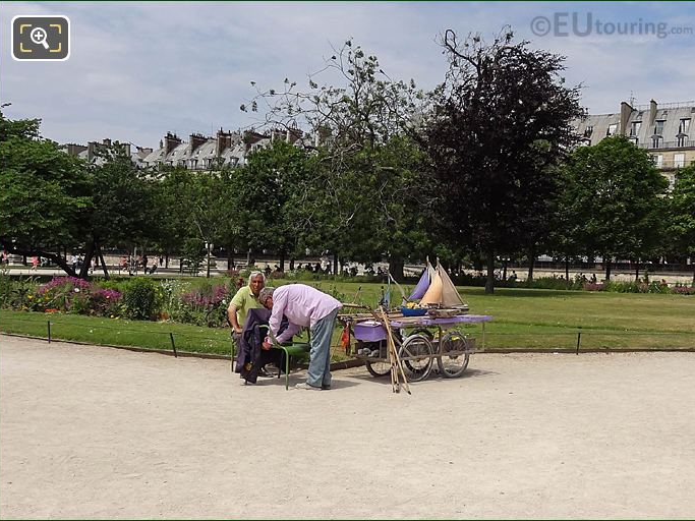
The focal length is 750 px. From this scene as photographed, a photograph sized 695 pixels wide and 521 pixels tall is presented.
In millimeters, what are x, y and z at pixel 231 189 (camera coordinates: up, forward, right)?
(5987, 63308, -9820)

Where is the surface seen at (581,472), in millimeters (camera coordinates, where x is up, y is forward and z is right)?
(-2031, 7150, 2241)

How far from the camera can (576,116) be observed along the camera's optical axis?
35939 millimetres

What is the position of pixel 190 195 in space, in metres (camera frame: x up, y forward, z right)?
(5.51, 63.79, -13.36)

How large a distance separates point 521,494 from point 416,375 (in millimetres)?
6539

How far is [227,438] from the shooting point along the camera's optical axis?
8.38 metres

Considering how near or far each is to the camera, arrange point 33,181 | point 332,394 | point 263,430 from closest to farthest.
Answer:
point 263,430
point 332,394
point 33,181

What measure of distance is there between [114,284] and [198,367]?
354 inches

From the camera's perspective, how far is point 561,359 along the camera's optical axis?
50.7 ft

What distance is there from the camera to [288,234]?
60013 mm

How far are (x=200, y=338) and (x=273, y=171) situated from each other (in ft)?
156

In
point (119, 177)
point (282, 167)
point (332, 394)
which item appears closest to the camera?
point (332, 394)

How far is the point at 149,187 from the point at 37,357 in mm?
30221

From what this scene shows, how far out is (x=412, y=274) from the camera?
204 ft

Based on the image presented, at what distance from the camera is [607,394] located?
11.4 m

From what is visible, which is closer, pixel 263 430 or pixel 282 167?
pixel 263 430

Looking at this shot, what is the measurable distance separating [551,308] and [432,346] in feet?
50.9

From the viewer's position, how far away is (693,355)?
16183mm

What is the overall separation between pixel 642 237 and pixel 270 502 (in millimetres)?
56805

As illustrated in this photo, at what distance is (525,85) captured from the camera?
115 feet

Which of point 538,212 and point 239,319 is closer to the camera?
point 239,319

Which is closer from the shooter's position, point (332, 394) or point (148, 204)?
point (332, 394)

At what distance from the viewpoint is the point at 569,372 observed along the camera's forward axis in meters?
13.7
